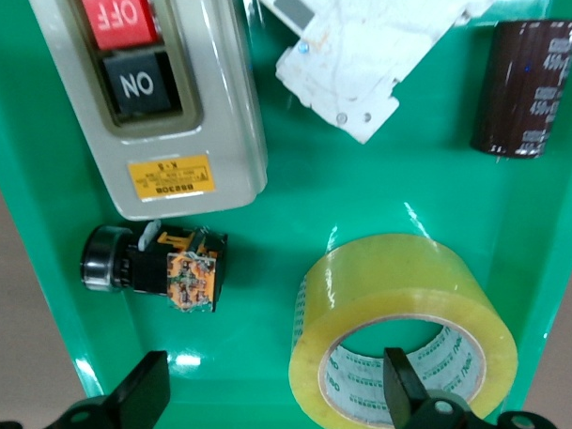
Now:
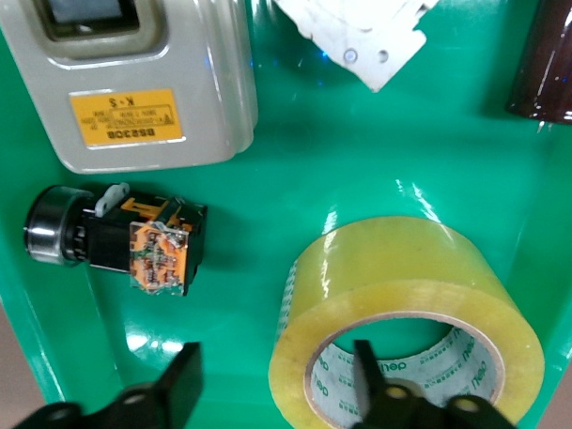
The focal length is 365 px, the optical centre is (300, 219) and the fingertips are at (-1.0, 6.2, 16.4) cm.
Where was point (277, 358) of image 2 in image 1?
[295, 360]
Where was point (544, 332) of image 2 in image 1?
[516, 325]
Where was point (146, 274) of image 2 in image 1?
[180, 295]
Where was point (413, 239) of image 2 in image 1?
[403, 253]
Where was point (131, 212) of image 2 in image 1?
[165, 244]
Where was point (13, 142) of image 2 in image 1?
[68, 192]
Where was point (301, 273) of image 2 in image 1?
[311, 287]
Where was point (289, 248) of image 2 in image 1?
[299, 265]
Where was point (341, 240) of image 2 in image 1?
[343, 257]
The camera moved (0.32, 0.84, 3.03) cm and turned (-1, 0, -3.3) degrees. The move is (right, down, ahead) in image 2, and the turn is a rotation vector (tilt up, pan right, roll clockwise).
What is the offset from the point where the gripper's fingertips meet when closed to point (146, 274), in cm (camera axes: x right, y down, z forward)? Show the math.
Same point in image 1: (180, 295)
Lens distortion: small
Without the rotation = (180, 295) rotated by (1, 0, 3.3) degrees = (176, 281)
Parallax in x = 176 - 146 = 30 px
Pixels from centre = 176 - 300 = -124 px
Depth = (focal length * move right - pixels from centre * move ahead) / parallax = (365 * 0.32 - (-124) * 3.03) / 30 = (116.8 - (-375.72)) / 30 = 492.52 / 30 = 16.4 cm
Right of the camera = (x - centre x) * depth / focal length = (146 - 300) * 16.4 / 365 = -6.9 cm
Down from the camera = (y - centre y) * depth / focal length = (274 - 219) * 16.4 / 365 = 2.5 cm
Offset = (right, down, depth) - fingertips = (-6.9, 2.5, 16.4) - (-1.0, 6.2, 16.4) = (-5.9, -3.7, 0.0) cm
If I closed now, would that point be between the fingertips? no
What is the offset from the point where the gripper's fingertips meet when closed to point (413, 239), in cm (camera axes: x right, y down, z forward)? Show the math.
Same point in image 1: (403, 253)
Lens distortion: small
Without the rotation = (403, 253) rotated by (1, 0, 3.3) degrees = (401, 252)
Parallax in y = 252 - 239 = 13 px
Pixels from centre = 252 - 219 = 33 px
Depth = (focal length * move down - pixels from centre * move ahead) / parallax = (365 * 0.84 - 33 * 3.03) / 13 = (306.6 - 99.99) / 13 = 206.61 / 13 = 15.9 cm
Right of the camera = (x - centre x) * depth / focal length = (413 - 300) * 15.9 / 365 = 4.9 cm
Down from the camera = (y - centre y) * depth / focal length = (239 - 219) * 15.9 / 365 = 0.9 cm
Offset = (right, down, depth) - fingertips = (4.9, 0.9, 15.9) - (-1.0, 6.2, 16.4) = (5.9, -5.3, -0.5) cm
If I closed now, would that point be between the fingertips? no
